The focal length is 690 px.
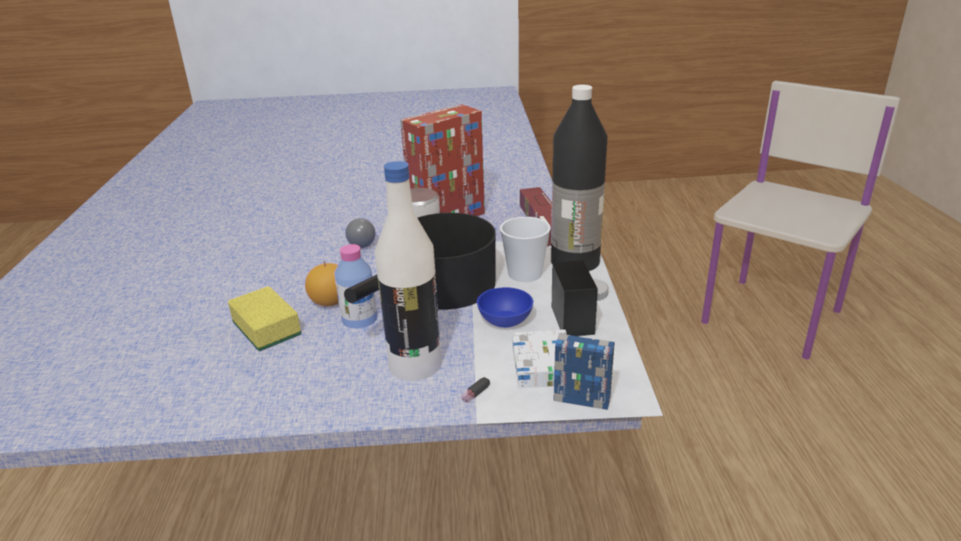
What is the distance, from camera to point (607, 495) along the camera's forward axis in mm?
1964

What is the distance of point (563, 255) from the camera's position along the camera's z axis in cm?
119.7

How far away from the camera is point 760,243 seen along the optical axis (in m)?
3.256

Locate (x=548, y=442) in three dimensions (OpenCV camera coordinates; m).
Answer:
(0.212, 0.534, 2.157)

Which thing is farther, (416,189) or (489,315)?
(416,189)

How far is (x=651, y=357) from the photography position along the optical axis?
251.9cm

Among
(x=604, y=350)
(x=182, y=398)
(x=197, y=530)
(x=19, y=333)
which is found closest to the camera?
(x=604, y=350)

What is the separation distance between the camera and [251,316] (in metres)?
1.040

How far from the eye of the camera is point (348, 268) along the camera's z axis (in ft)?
3.394

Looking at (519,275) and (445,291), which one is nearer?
(445,291)

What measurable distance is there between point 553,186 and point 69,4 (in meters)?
3.132

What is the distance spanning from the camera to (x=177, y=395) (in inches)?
37.31

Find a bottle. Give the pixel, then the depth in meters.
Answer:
(407, 284), 0.884 meters

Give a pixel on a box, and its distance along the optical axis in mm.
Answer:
(573, 297), 1004 mm

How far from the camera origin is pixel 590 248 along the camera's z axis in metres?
1.186

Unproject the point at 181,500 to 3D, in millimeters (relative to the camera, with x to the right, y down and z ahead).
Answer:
(-862, 663, 1997)

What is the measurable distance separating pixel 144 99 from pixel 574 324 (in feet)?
10.549

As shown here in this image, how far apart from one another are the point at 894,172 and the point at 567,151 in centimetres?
348.8

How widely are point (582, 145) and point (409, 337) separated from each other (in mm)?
419
